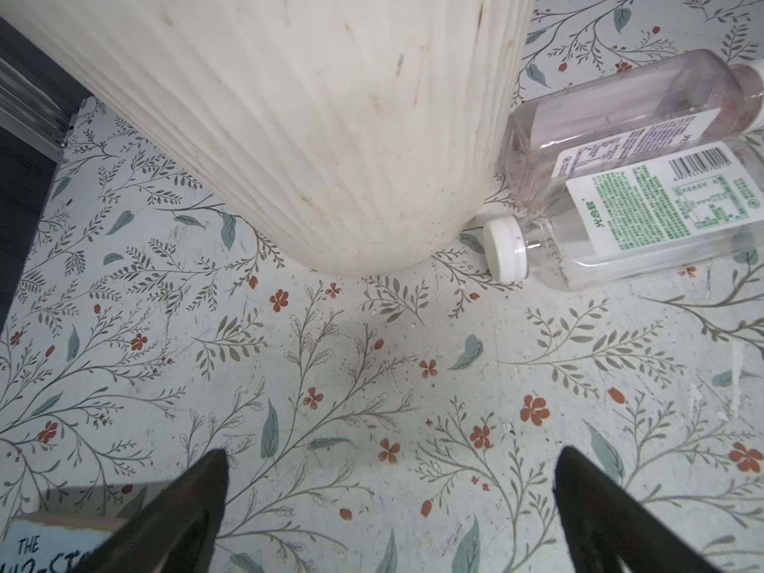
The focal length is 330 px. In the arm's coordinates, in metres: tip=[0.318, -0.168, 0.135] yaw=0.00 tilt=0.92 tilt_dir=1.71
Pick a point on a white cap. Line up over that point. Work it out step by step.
White cap: at (505, 245)
Spot straight below the gripper: (426, 453)
Gap right in the picture: about 0.057 m
Gap up in the picture: about 0.107 m
Picture right, in the arm's axes = (cos(yaw), sin(yaw)) = (cos(0.00), sin(0.00)) = (1.000, 0.000)
Picture up, in the arm's axes = (-sin(yaw), cos(yaw)) = (0.000, 1.000)
Move = gap right * picture right + gap up * picture up = 0.057 * (1.000, 0.000) + 0.107 * (0.000, 1.000) = (0.057, 0.107) m
Goal = tip + move = (0.318, -0.168) + (0.057, 0.107) = (0.375, -0.061) m
Distance to move = sqrt(0.057^2 + 0.107^2) = 0.121 m
Lined up already (within 0.02 m)? 0.121 >= 0.02, so no
